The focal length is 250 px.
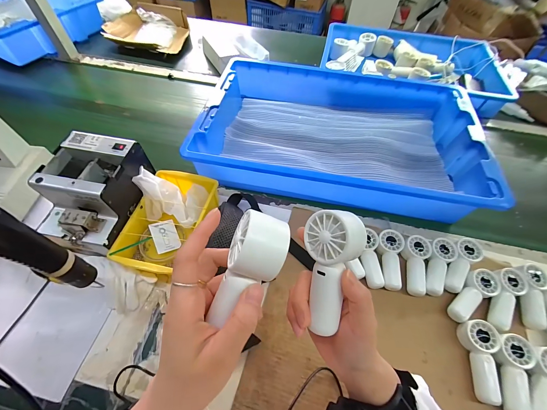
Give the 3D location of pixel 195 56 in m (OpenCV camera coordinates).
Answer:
(-0.284, -0.542, 0.902)

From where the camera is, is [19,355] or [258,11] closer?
[19,355]

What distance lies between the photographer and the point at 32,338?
0.396 meters

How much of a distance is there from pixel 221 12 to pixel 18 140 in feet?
7.366

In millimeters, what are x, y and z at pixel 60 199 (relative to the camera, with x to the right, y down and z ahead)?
(-372, -9, 432)

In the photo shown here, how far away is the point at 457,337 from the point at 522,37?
2275 millimetres

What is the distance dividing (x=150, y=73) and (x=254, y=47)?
36.8 centimetres

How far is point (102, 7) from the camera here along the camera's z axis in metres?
0.999

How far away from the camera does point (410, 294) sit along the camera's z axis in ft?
1.460

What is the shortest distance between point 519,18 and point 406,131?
183.7 centimetres

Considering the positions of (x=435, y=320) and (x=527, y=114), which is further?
(x=527, y=114)

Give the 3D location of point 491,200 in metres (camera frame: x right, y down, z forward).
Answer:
(0.397, -0.008, 0.450)

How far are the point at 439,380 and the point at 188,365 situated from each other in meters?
0.423

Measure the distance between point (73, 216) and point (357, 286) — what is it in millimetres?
448

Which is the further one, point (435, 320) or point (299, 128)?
point (299, 128)

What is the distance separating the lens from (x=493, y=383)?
36.2 centimetres

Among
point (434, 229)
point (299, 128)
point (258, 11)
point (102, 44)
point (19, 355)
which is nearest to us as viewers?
point (19, 355)

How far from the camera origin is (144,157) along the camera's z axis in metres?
0.470

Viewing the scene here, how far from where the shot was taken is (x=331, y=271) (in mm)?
215

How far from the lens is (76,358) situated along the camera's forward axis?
0.392 m

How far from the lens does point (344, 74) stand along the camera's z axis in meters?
0.679

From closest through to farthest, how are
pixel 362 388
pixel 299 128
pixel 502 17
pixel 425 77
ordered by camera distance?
pixel 362 388
pixel 299 128
pixel 425 77
pixel 502 17

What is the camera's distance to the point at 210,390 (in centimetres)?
16.5
